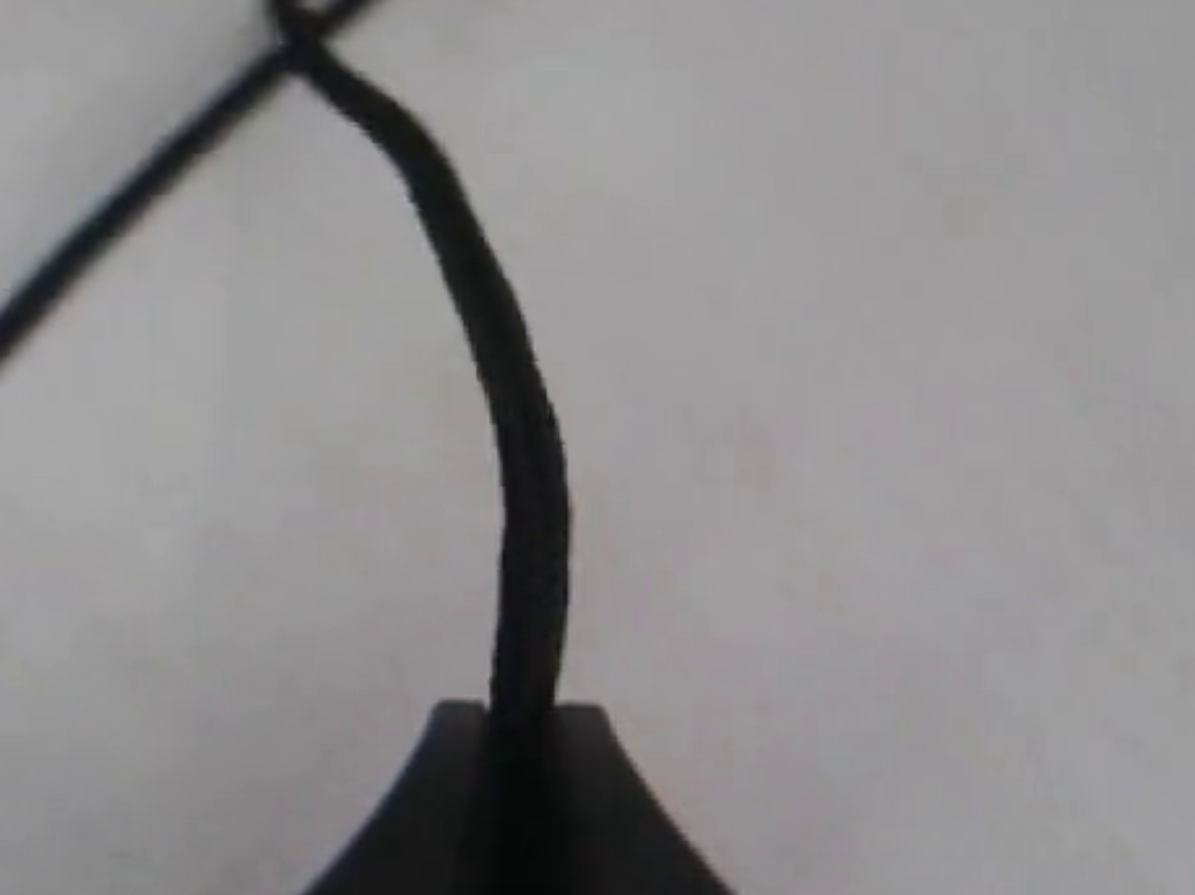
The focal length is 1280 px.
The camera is 0.25 m above the table.
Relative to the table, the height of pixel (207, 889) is 0.00 m.
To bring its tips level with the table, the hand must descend 0.14 m.
